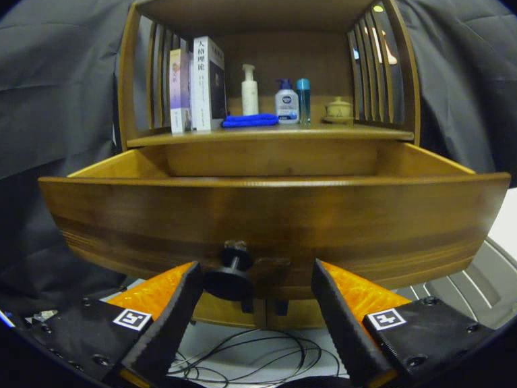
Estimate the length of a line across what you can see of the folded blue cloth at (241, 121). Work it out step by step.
Physical size: about 13.9 cm
Edge pixels: (221, 123), (278, 119)
Size in pixels = sqrt((278 - 221)^2 + (123 - 119)^2) = 57 px
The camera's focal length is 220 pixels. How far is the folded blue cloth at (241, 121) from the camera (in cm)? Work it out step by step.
Distance = focal length * physical size / size in pixels = 220 * 13.9 / 57 = 53.6 cm
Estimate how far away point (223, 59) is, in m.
0.56
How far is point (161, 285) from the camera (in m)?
0.10
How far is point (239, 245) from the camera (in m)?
0.15
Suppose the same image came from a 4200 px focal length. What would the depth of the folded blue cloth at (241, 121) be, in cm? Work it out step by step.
Distance = focal length * physical size / size in pixels = 4200 * 13.9 / 57 = 1024.2 cm
